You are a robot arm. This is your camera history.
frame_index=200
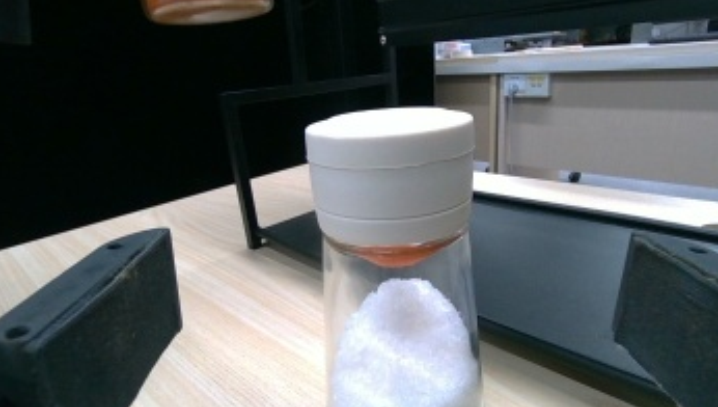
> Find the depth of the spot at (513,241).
361 millimetres
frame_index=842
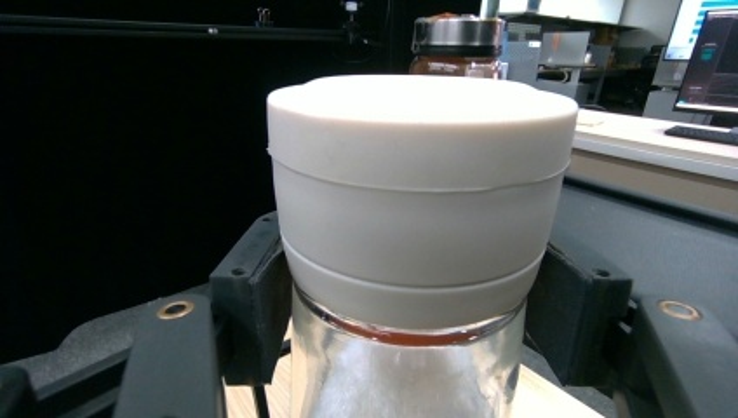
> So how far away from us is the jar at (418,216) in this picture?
57 millimetres
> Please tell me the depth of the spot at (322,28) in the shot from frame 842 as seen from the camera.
1375 millimetres
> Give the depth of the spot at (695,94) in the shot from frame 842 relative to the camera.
1425 millimetres
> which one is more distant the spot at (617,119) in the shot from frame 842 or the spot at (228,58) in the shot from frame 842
The spot at (617,119) in the shot from frame 842
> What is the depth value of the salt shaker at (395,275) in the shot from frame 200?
149 millimetres
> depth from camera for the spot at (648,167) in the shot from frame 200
1472 millimetres
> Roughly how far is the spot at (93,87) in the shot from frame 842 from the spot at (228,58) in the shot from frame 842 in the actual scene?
391 millimetres
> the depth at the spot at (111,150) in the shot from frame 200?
1262 millimetres
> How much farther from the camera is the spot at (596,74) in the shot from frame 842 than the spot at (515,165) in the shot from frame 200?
2748 millimetres
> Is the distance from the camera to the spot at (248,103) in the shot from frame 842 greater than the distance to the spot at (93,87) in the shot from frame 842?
Yes
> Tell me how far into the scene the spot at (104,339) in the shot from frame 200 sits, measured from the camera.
68 millimetres
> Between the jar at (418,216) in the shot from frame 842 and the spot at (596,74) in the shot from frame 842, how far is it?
5489 millimetres
